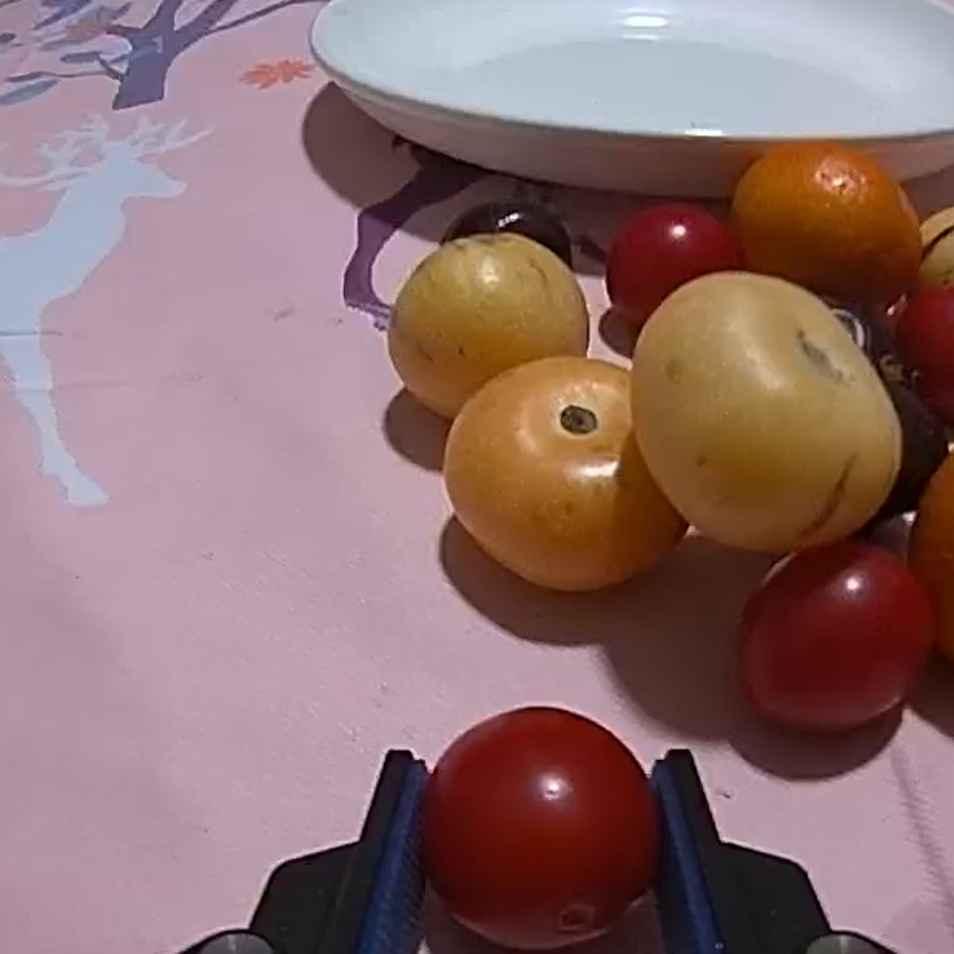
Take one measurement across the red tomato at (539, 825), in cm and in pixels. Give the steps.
Physical size ~ 3.0 cm
Edges: (539, 706), (539, 951)
Apparent size = 951 - 706 = 245 px
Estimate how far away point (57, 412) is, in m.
0.206
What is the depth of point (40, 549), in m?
0.175
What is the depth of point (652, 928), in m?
0.124
